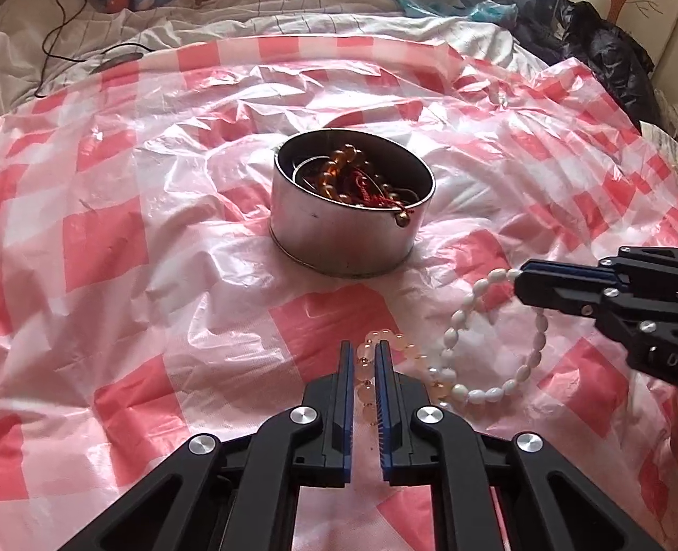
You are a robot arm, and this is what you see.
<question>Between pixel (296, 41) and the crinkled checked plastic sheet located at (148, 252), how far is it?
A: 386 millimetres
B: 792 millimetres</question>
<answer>A</answer>
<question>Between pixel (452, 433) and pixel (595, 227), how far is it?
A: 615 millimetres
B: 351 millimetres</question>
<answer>B</answer>
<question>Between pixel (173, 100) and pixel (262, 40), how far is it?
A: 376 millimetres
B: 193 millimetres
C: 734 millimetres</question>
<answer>B</answer>
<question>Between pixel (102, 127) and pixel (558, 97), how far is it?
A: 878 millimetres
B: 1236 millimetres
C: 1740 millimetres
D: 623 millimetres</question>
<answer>A</answer>
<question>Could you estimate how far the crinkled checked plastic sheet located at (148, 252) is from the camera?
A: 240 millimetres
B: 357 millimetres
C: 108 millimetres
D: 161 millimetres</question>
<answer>D</answer>
